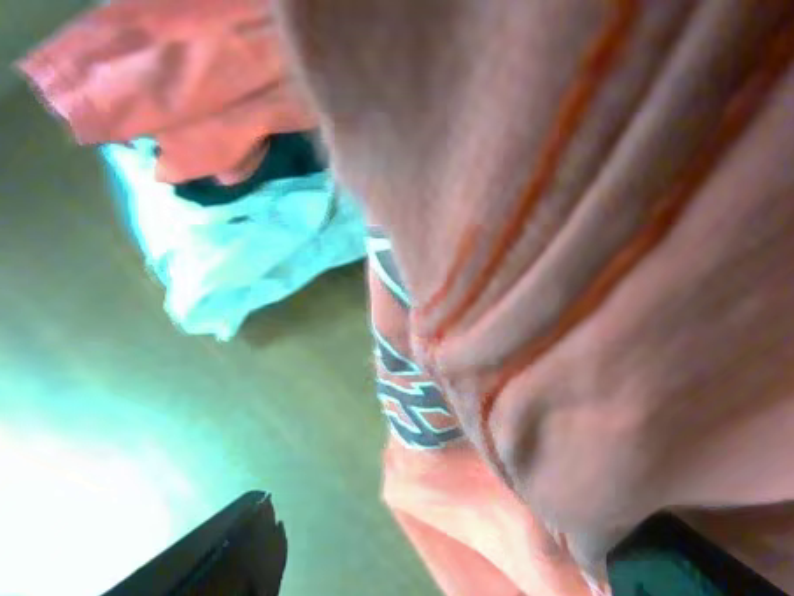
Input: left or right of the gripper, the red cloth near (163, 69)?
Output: left
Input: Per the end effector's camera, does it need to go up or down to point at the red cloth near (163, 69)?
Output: up
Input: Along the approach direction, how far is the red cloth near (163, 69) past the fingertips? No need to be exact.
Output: about 295 mm
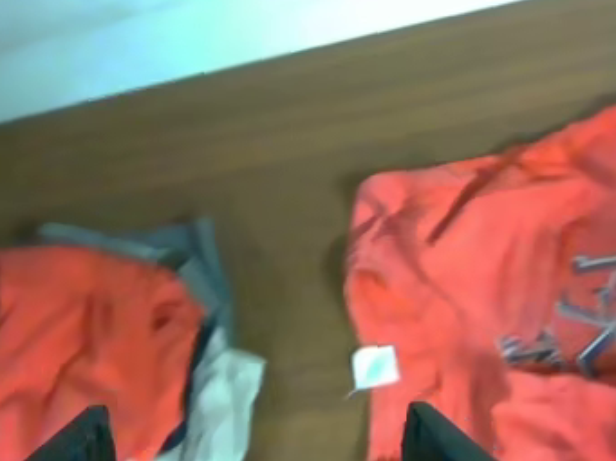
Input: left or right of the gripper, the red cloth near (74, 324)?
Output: left
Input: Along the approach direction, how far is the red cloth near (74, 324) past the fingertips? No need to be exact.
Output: about 338 mm
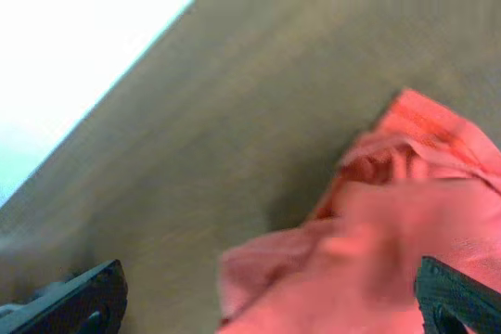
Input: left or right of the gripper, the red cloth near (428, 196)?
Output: right
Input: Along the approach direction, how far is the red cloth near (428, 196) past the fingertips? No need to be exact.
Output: about 95 mm
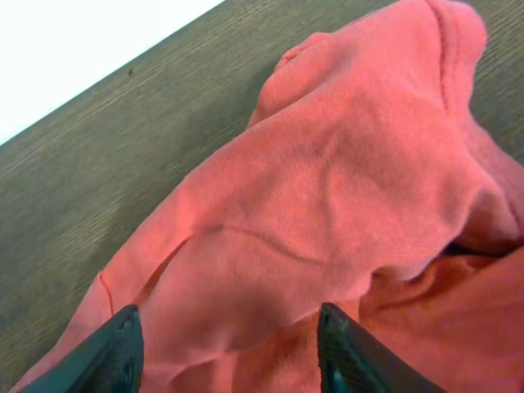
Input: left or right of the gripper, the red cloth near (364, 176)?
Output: right
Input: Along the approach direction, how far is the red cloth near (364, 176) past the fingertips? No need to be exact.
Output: about 37 mm
